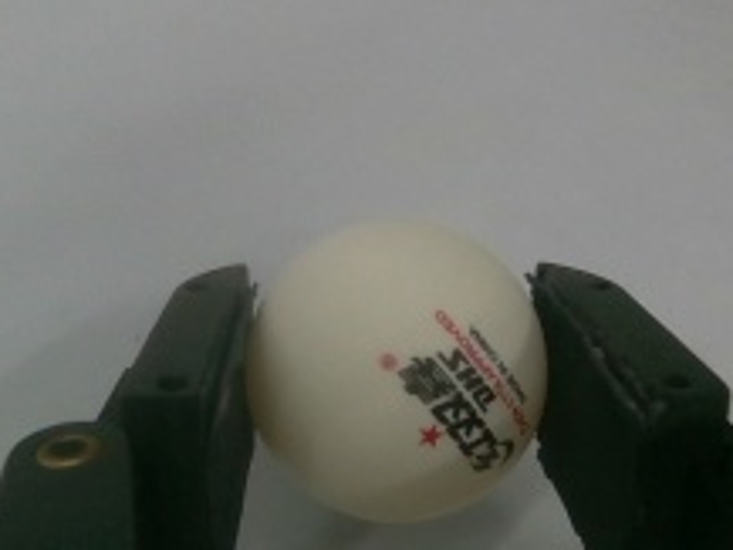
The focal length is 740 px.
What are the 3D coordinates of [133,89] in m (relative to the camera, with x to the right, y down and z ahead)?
(-0.051, -0.041, 0.158)

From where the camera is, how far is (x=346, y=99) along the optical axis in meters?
0.165

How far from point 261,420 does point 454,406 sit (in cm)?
2.4

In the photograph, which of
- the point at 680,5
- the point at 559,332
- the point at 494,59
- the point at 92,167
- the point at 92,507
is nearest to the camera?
the point at 92,507

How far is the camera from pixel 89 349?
124mm

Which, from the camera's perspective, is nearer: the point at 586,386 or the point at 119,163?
the point at 586,386

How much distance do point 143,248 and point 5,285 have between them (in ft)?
0.083

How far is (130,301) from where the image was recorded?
130 millimetres

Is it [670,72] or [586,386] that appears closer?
[586,386]

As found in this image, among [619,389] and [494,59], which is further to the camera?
[494,59]

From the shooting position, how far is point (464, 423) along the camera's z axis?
0.072m

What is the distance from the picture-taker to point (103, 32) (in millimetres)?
166

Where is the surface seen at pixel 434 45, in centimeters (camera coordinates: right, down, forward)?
(1.6, -5.5, 17.9)

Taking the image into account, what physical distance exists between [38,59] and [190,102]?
0.118 feet

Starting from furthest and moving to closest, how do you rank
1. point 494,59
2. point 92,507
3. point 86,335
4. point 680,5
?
1. point 680,5
2. point 494,59
3. point 86,335
4. point 92,507

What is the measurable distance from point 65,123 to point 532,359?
4.53 inches

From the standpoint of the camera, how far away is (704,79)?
18.5cm

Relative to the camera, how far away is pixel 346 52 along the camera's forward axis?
0.569 feet

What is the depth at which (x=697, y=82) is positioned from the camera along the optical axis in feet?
0.604

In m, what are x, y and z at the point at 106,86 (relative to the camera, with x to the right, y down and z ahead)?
(-0.057, -0.041, 0.157)

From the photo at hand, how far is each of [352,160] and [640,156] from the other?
6.5 centimetres

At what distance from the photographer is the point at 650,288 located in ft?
0.483
